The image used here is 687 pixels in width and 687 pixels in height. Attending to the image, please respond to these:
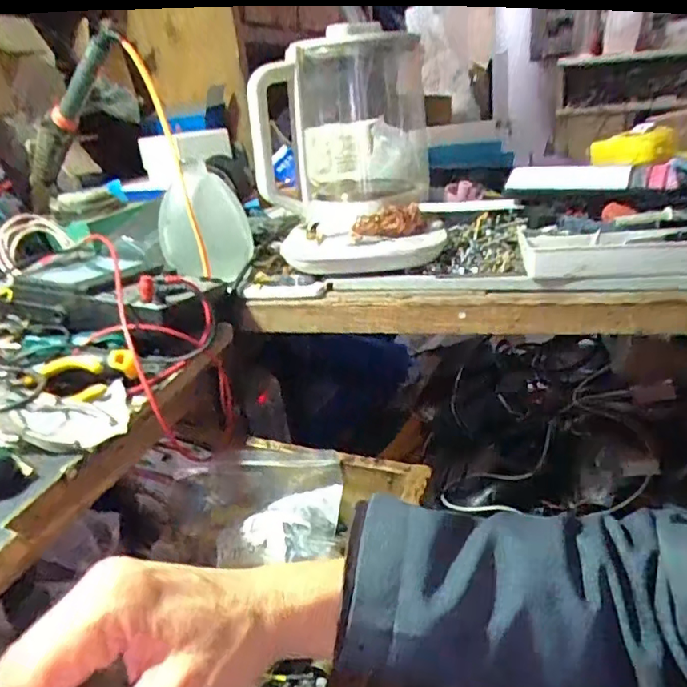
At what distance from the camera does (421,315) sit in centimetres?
52.3

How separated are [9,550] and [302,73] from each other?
47.1 centimetres

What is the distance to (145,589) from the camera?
25.6cm

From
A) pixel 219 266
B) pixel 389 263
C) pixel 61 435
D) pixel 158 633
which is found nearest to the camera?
pixel 158 633

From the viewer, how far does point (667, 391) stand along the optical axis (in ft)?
2.452

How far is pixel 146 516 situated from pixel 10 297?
0.233 m

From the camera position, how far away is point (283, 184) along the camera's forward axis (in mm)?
746

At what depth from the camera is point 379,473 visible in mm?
478

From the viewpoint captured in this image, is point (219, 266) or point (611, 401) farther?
point (611, 401)

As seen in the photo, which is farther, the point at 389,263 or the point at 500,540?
the point at 389,263

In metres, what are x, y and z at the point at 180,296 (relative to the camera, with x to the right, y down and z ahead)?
(-0.136, -0.039, 0.482)

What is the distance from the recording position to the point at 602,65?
235.7 centimetres

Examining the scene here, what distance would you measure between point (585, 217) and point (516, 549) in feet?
1.142

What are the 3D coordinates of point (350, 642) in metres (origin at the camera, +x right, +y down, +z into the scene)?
(0.004, 0.156, 0.300)

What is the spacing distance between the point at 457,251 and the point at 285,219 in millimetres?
221

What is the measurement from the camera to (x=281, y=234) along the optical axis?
66.8 cm

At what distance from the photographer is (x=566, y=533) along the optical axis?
0.348 m

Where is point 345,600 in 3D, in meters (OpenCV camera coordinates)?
(0.001, 0.134, 0.300)

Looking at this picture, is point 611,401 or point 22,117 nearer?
point 22,117

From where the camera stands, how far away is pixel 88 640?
0.242 metres

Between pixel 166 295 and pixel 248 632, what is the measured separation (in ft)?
0.966

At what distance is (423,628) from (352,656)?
40 millimetres

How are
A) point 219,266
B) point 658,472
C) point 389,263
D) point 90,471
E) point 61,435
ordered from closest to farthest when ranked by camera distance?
point 61,435 → point 90,471 → point 389,263 → point 219,266 → point 658,472
